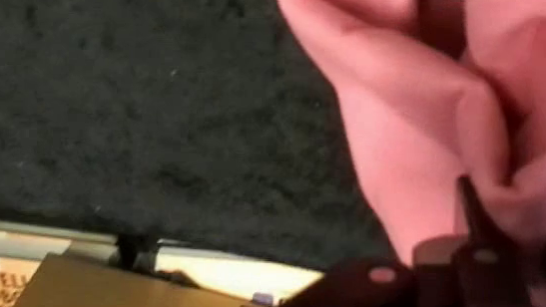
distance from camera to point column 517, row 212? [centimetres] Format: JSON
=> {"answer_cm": 13.9}
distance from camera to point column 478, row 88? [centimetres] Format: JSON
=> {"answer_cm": 15.4}
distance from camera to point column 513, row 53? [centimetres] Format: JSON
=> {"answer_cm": 15.2}
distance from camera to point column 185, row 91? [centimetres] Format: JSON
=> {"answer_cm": 25.2}
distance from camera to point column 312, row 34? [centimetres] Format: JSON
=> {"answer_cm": 17.9}
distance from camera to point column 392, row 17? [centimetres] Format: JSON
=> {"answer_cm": 18.1}
